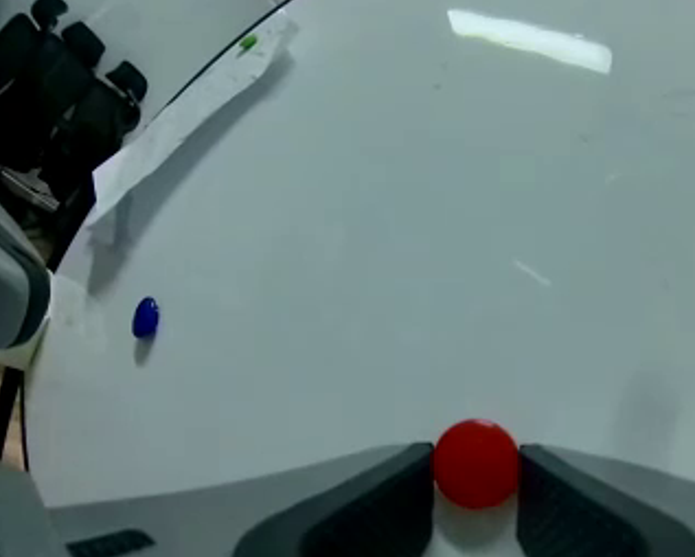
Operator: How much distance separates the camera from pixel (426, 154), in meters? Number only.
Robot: 0.17
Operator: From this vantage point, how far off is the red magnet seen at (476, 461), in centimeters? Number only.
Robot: 10
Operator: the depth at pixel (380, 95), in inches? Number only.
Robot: 8
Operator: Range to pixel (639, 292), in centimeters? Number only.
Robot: 9
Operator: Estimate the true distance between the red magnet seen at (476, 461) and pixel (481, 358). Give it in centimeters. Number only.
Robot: 4
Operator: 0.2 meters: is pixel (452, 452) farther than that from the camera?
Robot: no
